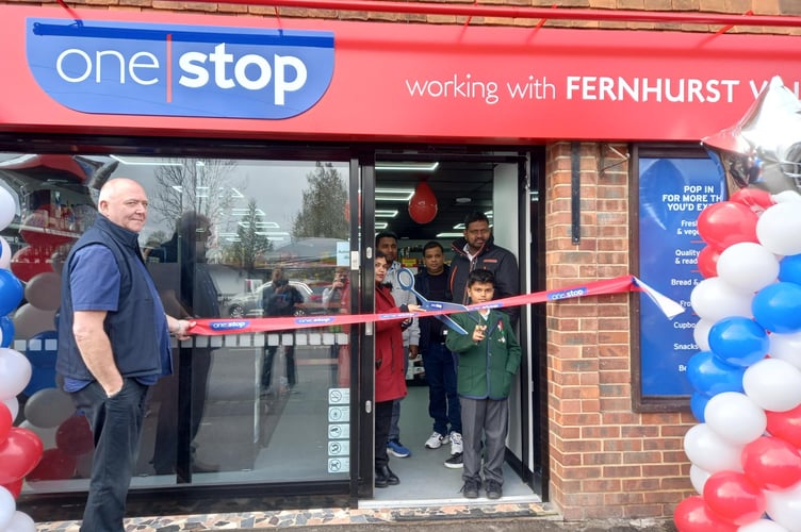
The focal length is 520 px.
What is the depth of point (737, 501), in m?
2.479
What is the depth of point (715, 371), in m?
2.633
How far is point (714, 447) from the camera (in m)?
2.615
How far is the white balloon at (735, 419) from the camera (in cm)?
247.5
